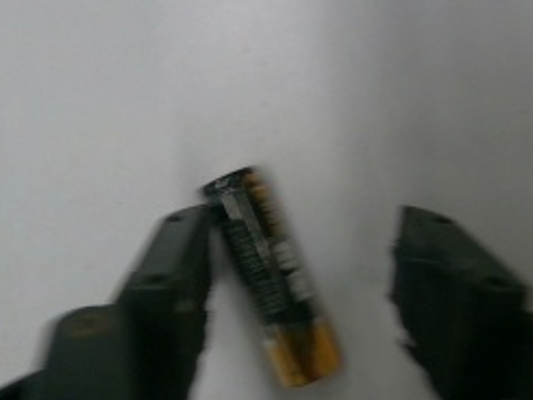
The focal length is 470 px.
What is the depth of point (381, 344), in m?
0.116
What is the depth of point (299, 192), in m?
0.115
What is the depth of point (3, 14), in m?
0.115
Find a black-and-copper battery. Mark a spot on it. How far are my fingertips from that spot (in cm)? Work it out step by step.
Where the fingertips would meet: pixel (293, 246), depth ~ 11.2 cm
Black-and-copper battery: pixel (303, 353), depth ~ 10.5 cm
Forward = object depth - fingertip depth = 10.5 - 11.2 = -0.7 cm
Right of the fingertips ~ 0.2 cm
Down from the fingertips ~ 2.3 cm
Distance = sqrt(forward**2 + right**2 + down**2) = sqrt((-0.7)**2 + 0.2**2 + 2.3**2) = 2.4 cm
